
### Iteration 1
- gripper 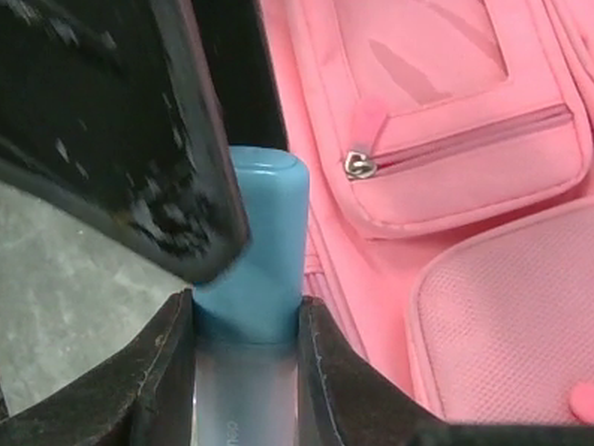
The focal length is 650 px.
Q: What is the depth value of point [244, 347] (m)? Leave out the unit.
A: 0.136

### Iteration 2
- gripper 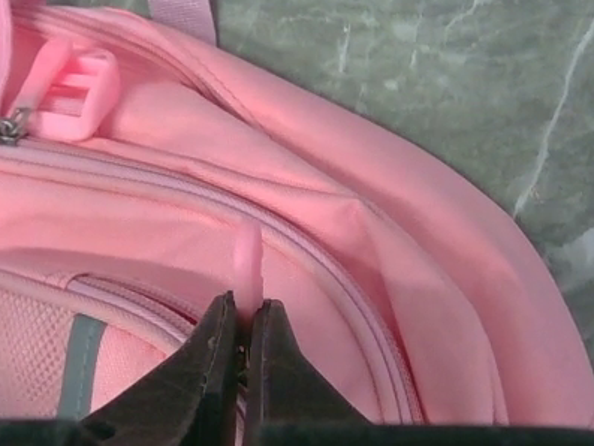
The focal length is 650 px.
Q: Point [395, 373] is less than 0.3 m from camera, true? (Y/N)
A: Y
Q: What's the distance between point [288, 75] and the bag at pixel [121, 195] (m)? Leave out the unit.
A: 0.078
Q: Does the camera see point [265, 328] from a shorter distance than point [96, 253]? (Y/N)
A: Y

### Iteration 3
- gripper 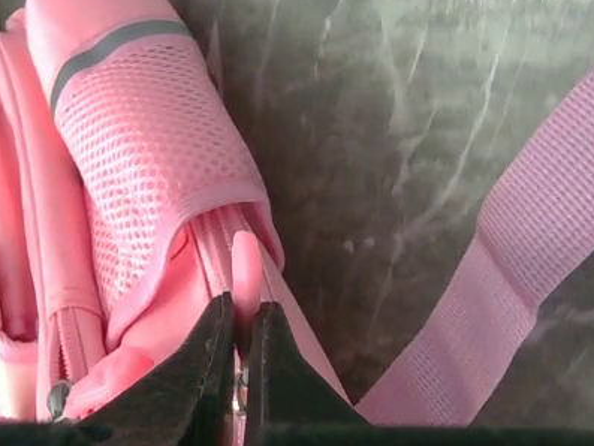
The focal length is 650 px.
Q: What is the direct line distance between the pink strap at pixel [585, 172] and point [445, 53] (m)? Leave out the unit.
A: 0.053
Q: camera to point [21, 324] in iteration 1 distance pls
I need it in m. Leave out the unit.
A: 0.382
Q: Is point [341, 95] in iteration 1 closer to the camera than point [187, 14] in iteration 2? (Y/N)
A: N

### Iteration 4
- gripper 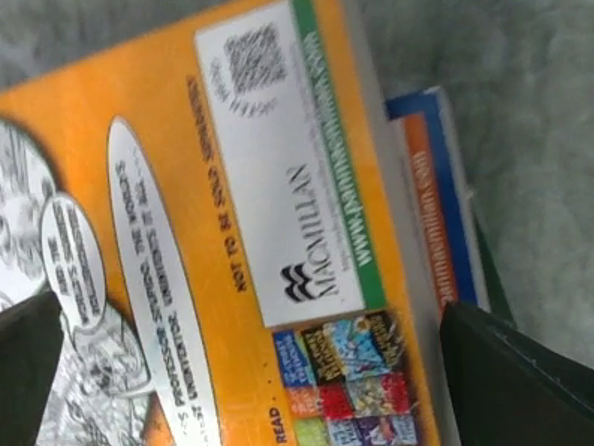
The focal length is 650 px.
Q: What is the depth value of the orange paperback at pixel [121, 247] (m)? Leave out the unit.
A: 0.152
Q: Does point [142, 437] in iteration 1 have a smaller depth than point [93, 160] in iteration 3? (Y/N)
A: Y
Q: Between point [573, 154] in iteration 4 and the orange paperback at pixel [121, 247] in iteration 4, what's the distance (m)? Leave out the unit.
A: 0.125
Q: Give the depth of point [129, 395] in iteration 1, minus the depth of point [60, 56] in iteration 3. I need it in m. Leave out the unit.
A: -0.136
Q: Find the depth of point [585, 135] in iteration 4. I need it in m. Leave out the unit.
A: 0.182
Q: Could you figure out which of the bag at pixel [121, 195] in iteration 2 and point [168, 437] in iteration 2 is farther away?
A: bag at pixel [121, 195] in iteration 2
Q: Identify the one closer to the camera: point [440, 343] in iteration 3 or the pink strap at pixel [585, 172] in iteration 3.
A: pink strap at pixel [585, 172] in iteration 3
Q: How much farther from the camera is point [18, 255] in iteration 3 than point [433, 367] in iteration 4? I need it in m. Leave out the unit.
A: 0.125
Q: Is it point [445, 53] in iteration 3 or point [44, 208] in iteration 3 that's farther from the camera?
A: point [44, 208] in iteration 3
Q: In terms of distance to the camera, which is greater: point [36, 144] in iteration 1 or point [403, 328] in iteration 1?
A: point [403, 328] in iteration 1
